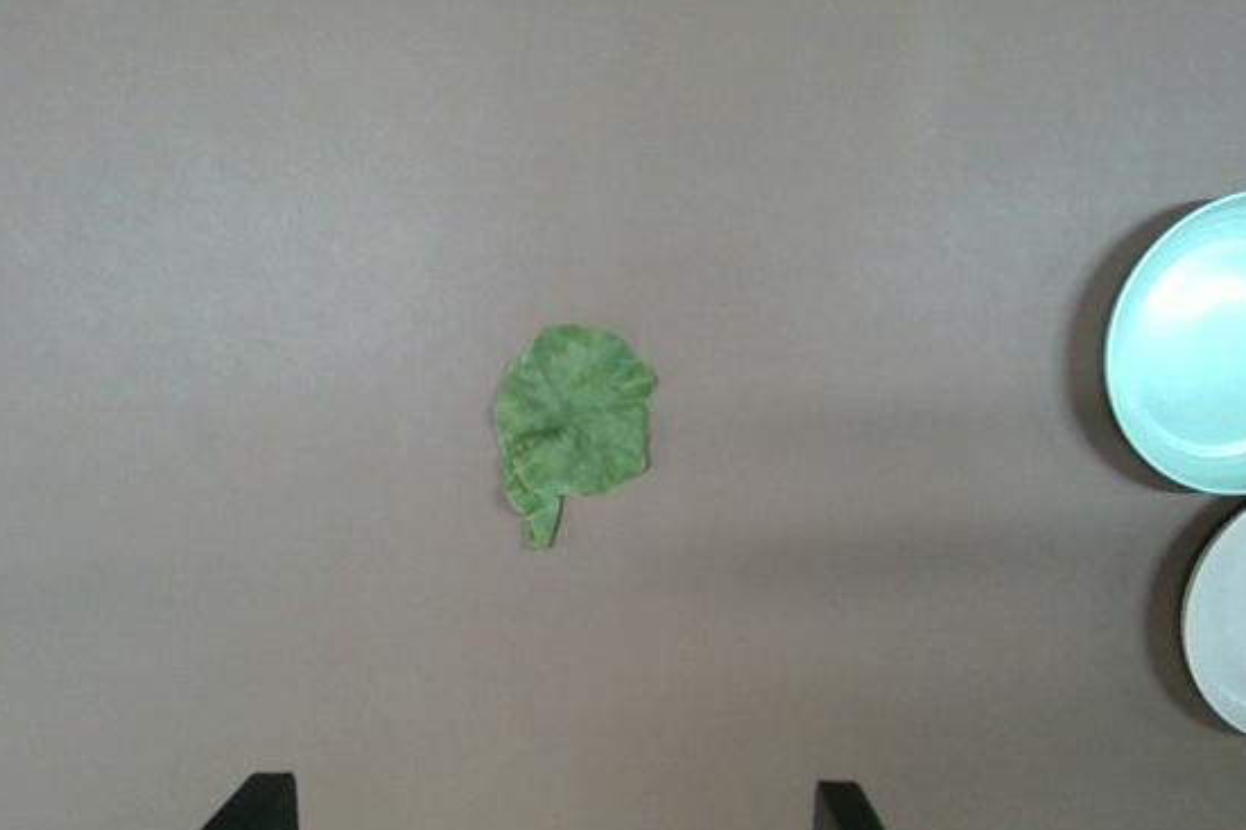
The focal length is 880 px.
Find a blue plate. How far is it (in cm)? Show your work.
Location: (1217, 353)
Edges: (1217, 202), (1217, 491)
Apparent size = 491 - 202 = 289 px
Actual size ≈ 19.1 cm
Depth = focal length * actual size / apparent size = 880 * 19.1 / 289 = 58.2 cm
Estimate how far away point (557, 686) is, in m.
0.619
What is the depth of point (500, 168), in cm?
55.7
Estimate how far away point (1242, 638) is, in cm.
62.4
